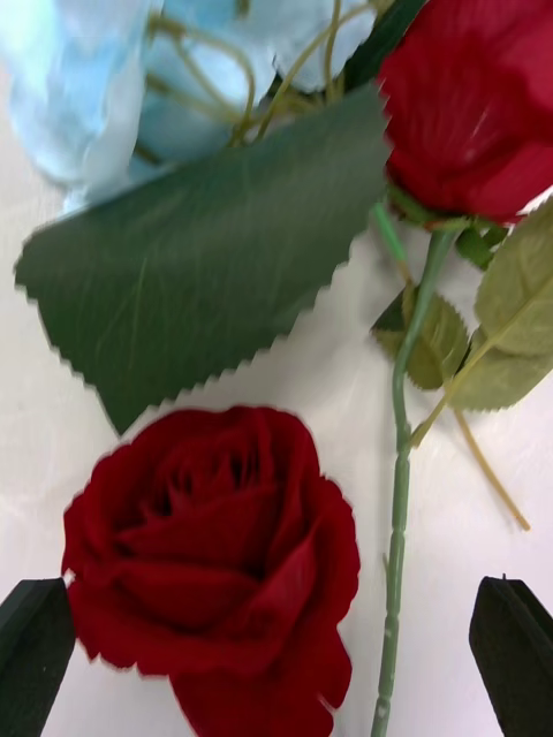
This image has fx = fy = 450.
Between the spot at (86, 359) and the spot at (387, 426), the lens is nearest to the spot at (86, 359).
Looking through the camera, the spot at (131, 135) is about 10.9 centimeters away.
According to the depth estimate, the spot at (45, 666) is 8.9 centimeters from the camera.
